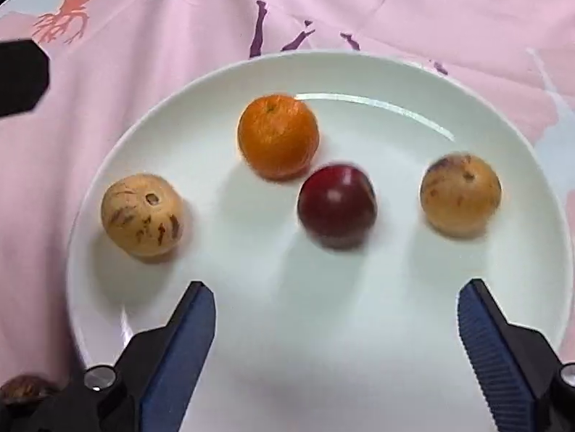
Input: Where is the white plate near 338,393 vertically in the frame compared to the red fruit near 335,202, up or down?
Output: Down.
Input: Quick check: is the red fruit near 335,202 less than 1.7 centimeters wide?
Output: No.
